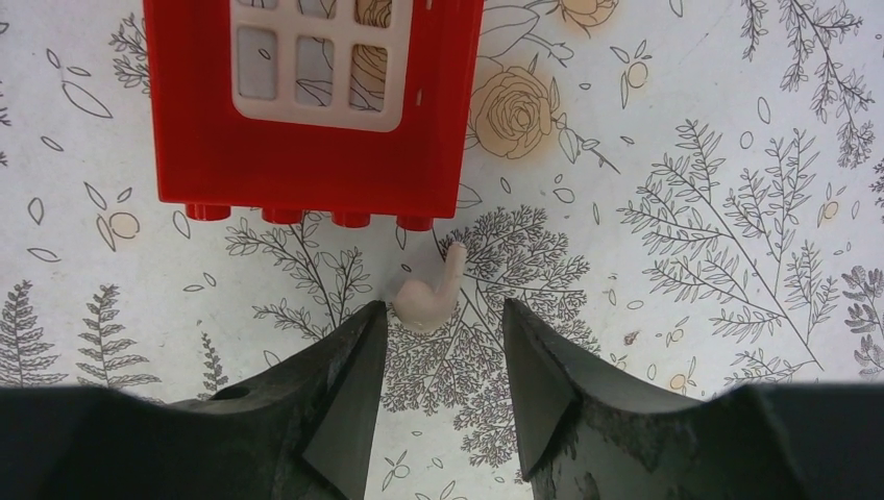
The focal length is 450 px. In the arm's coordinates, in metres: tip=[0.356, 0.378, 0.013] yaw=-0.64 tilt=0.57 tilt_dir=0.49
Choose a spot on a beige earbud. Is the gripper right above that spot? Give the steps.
Beige earbud: pixel (421, 306)
Going straight down, the gripper lands at: (439, 303)
Offset right in the image ≈ -0.006 m
Offset up in the image ≈ 0.000 m
Image right, in the arm's axes = (cos(yaw), sin(yaw)) = (cos(-0.64), sin(-0.64)) = (0.802, -0.597)
Image up, in the arm's axes = (-sin(yaw), cos(yaw)) = (0.597, 0.802)
Move = offset right × image right + offset up × image up = -0.006 × (0.802, -0.597) + 0.000 × (0.597, 0.802) = (-0.005, 0.004) m
Goal = tip + move = (0.356, 0.378) + (-0.005, 0.004) = (0.351, 0.382) m
Length of the move = √((-0.005)² + 0.004²) = 0.006 m
Lined up (within 0.02 m)? 0.006 < 0.02, so yes
